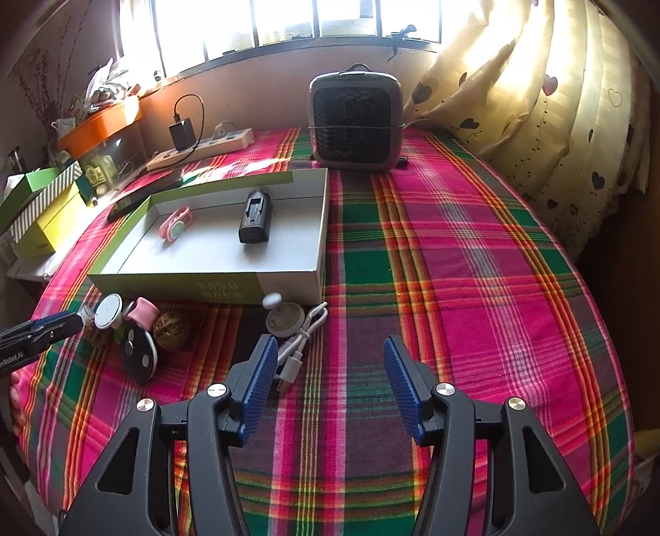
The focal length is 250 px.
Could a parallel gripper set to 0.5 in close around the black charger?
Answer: No.
